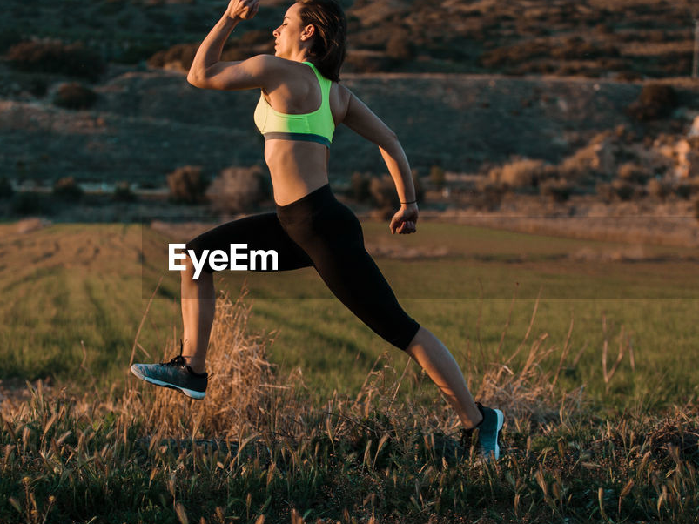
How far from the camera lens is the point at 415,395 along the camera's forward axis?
247 inches

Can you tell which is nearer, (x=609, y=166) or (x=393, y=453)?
(x=393, y=453)

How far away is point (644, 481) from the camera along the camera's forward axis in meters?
4.18

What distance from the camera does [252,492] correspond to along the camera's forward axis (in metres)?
3.96

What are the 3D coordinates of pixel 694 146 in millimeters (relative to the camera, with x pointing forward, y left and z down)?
(51379, -20736, -6960)

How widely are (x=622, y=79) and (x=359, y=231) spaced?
68928 mm

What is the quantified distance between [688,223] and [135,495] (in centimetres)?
3036

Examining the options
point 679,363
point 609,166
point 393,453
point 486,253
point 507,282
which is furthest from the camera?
point 609,166

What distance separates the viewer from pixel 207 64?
3590mm

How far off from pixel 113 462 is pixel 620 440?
2.86 meters

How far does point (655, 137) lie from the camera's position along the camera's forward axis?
5571 centimetres

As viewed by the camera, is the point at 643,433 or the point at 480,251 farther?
the point at 480,251

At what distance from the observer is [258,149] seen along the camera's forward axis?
5249cm

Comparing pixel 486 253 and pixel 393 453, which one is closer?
pixel 393 453

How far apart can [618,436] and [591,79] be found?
6607 cm

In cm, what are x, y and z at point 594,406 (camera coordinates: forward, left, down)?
(688, -198, 117)

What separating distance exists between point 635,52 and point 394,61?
22.6m

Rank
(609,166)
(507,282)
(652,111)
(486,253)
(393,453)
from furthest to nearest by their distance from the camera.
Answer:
(652,111), (609,166), (486,253), (507,282), (393,453)

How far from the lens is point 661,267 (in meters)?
23.6

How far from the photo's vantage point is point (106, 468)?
3.87m

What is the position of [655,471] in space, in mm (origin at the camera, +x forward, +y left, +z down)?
(4230, -1517, 1038)

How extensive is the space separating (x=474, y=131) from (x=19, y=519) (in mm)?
54027

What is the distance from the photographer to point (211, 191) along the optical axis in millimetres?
39892
